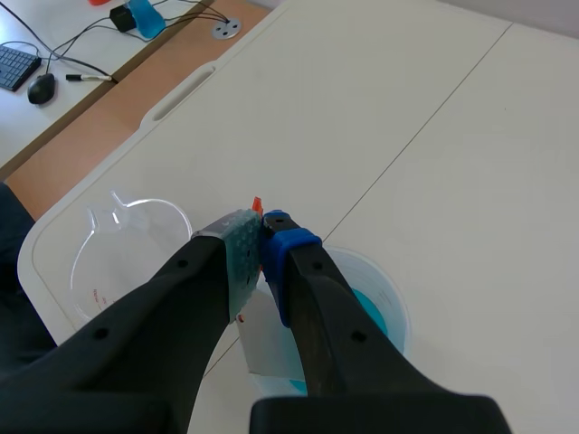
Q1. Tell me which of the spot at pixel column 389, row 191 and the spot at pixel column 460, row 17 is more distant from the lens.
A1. The spot at pixel column 460, row 17

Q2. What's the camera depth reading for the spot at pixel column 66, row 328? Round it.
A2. 0.32 m

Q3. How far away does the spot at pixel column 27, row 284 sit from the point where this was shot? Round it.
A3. 0.36 m

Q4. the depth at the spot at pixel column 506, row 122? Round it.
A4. 0.32 m

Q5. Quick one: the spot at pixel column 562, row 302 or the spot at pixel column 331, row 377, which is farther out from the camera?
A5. The spot at pixel column 562, row 302

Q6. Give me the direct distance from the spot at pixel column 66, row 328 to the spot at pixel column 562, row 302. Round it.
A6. 0.41 m

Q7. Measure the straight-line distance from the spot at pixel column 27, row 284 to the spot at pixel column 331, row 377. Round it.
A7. 0.41 m

